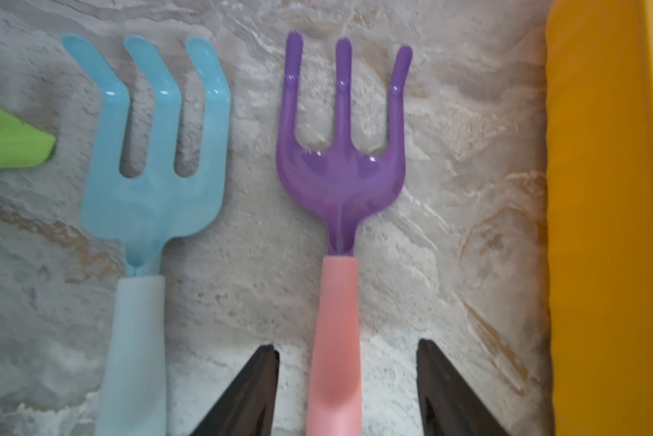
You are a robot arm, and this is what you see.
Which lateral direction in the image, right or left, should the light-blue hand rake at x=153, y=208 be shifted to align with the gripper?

Right

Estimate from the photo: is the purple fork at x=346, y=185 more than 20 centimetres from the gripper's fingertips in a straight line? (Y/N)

N

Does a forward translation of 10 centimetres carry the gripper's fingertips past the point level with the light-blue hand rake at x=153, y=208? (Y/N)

Y

